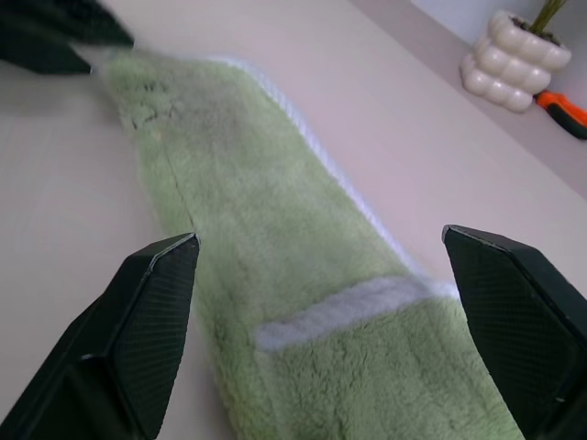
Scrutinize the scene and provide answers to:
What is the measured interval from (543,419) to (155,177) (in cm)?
17.1

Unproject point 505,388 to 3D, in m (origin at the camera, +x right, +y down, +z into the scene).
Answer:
(0.045, 0.035, 0.074)

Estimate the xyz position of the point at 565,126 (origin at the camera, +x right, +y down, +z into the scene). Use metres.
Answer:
(0.341, -0.115, 0.442)

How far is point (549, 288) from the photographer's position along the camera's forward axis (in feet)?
0.210

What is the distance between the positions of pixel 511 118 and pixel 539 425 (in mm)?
451

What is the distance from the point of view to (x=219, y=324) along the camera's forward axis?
0.133 m

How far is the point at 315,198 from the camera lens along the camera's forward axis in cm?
19.3

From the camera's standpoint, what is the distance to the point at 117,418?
6.0 cm

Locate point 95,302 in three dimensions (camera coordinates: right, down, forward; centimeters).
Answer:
(-3.5, 1.5, 6.5)

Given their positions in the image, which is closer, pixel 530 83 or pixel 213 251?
pixel 213 251

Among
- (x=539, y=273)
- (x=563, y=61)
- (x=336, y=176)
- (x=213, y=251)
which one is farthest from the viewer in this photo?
(x=563, y=61)

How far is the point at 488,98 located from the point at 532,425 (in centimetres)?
47.2

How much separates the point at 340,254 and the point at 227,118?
11.0cm

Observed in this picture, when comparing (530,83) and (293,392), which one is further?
(530,83)

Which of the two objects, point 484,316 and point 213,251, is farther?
point 213,251

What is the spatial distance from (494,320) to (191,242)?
76 mm

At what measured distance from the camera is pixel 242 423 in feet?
0.362

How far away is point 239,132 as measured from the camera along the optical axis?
213 millimetres

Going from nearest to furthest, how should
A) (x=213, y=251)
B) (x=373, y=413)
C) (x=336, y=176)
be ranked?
(x=373, y=413)
(x=213, y=251)
(x=336, y=176)

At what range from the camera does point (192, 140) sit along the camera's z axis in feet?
0.641

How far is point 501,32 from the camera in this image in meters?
0.406

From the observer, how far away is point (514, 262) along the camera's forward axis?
0.071 metres
